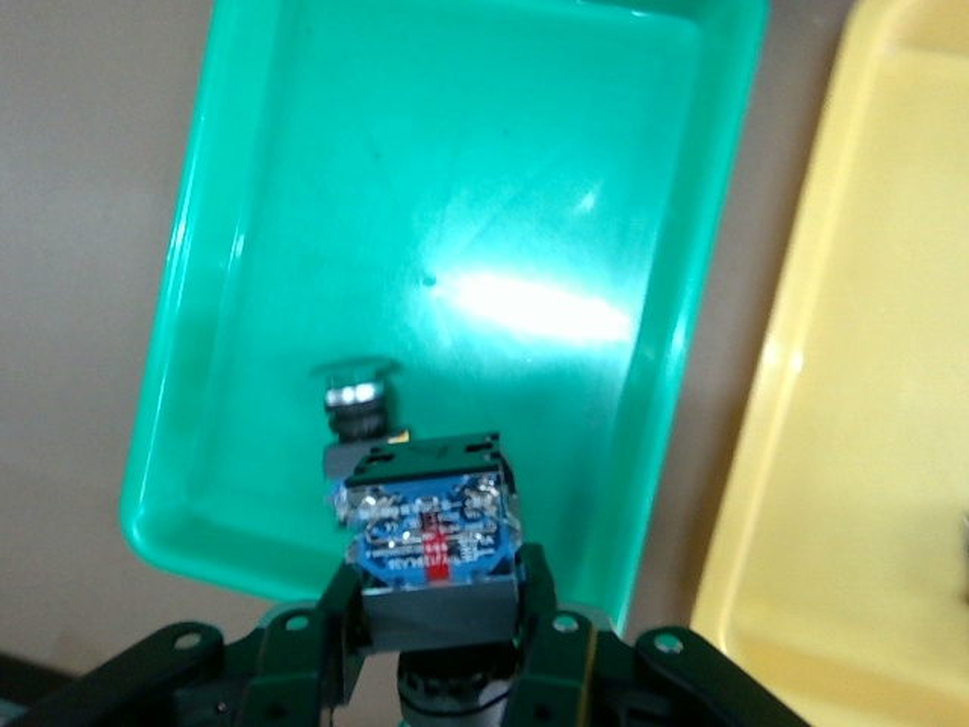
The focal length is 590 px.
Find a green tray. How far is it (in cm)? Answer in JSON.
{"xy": [465, 190], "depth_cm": 29.0}
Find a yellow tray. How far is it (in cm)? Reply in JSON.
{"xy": [833, 589], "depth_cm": 27.6}
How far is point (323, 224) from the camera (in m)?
0.30
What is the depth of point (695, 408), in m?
0.28
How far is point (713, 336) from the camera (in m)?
0.28
